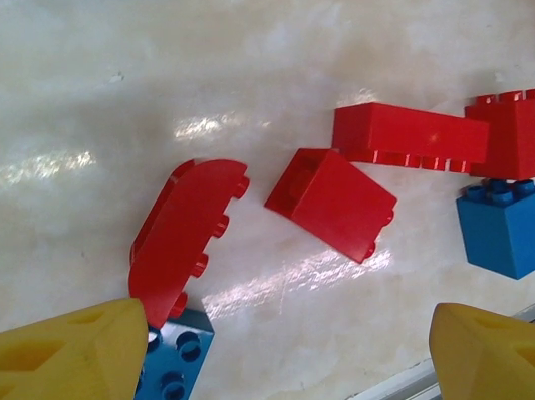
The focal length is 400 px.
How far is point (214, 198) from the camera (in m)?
0.136
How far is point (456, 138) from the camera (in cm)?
17.2
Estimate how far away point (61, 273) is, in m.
0.150
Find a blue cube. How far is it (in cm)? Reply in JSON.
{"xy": [508, 228], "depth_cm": 18.8}
